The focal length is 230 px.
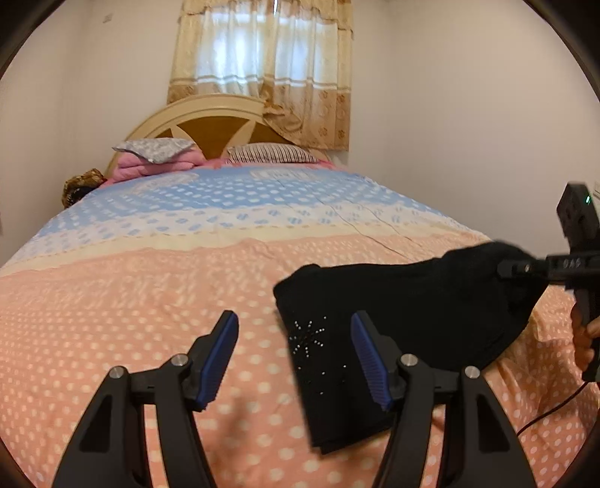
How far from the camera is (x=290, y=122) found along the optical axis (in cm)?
158.6

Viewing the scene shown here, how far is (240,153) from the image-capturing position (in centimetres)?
141.1

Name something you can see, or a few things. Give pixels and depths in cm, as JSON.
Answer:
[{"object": "black pants", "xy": [405, 330], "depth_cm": 17.4}, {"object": "bedspread", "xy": [131, 300], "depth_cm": 25.0}, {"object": "pillows", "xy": [270, 153], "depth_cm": 144.2}]

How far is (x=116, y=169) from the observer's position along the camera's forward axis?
39.50 inches

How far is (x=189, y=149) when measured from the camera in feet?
3.926

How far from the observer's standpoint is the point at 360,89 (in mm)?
1599

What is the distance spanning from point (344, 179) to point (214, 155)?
1.082 m

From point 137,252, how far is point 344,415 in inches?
16.11

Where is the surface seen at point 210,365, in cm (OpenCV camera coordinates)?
(-3.0, 4.0, 7.4)

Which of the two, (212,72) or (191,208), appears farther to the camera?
(212,72)

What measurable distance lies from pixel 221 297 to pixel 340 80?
2.058m

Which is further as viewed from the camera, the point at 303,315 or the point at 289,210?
the point at 289,210

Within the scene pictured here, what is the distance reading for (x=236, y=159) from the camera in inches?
54.69

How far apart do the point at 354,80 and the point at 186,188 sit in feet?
5.894

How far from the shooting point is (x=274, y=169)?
3.853ft

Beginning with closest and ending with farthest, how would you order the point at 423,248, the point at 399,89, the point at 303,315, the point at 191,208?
the point at 303,315 → the point at 423,248 → the point at 191,208 → the point at 399,89

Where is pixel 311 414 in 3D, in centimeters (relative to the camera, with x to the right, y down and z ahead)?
(1.4, 11.4, 13.6)

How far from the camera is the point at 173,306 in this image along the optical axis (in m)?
0.253
